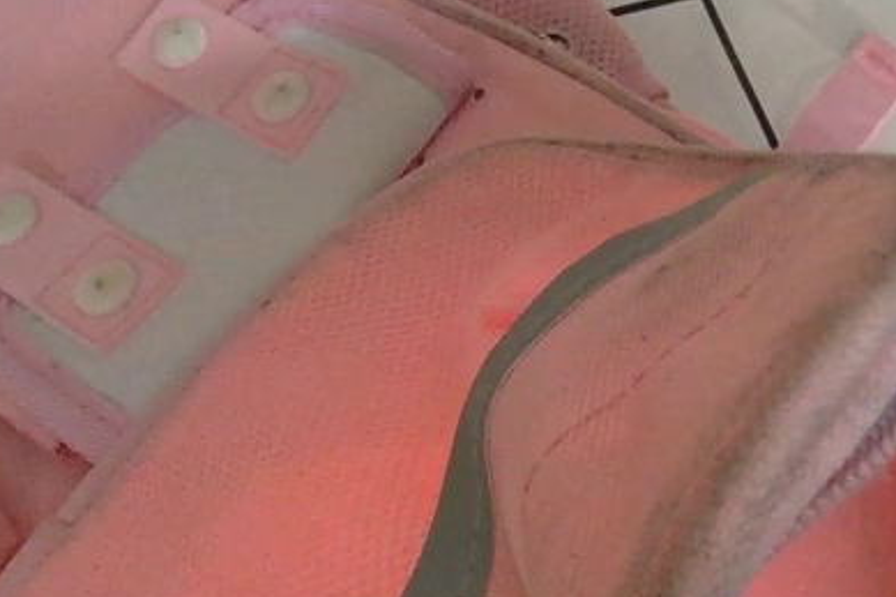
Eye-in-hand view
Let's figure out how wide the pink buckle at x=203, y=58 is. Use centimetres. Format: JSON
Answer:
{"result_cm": 2.9}
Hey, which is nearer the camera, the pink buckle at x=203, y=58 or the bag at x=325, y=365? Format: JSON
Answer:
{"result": "bag"}
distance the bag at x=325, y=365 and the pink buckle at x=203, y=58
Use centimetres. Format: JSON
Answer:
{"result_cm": 11.4}
